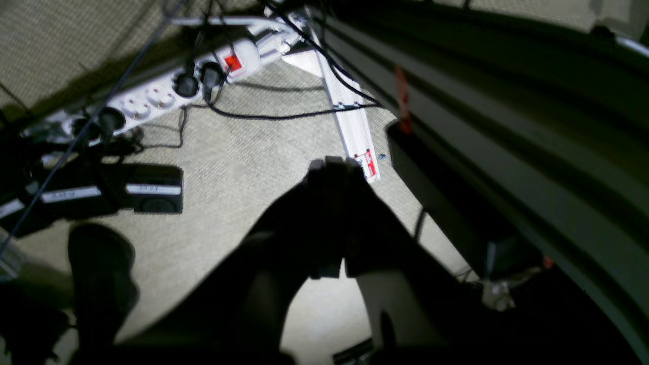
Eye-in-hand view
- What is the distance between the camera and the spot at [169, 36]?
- roughly 372 mm
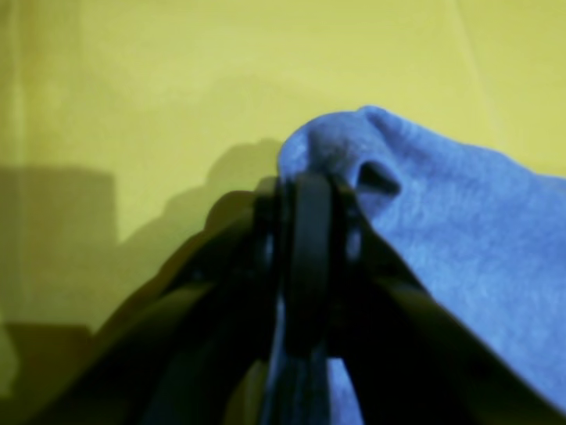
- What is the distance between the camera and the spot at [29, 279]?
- roughly 137 mm
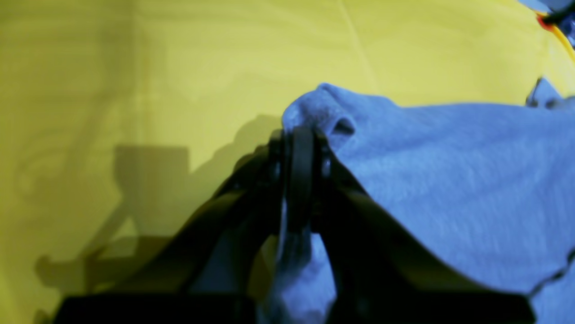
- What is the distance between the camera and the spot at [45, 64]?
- roughly 165 mm
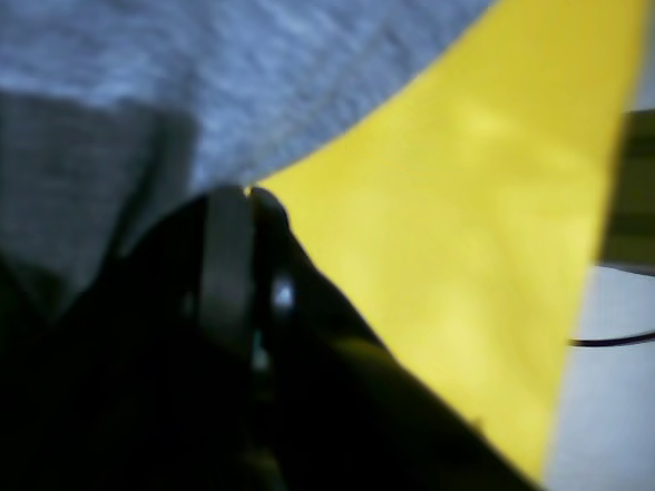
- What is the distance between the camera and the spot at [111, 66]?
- roughly 101 mm
